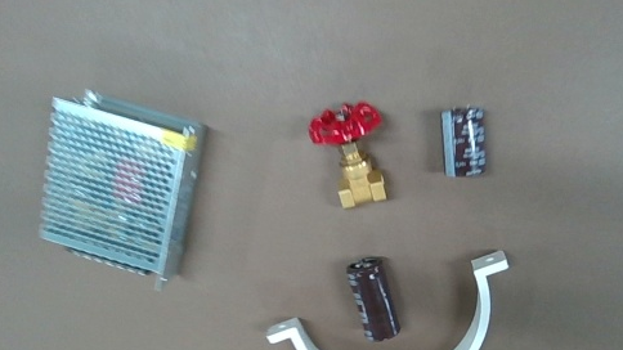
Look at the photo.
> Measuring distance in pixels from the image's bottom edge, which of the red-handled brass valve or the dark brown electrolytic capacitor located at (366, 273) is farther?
the red-handled brass valve
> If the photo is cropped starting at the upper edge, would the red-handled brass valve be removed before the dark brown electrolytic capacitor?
yes
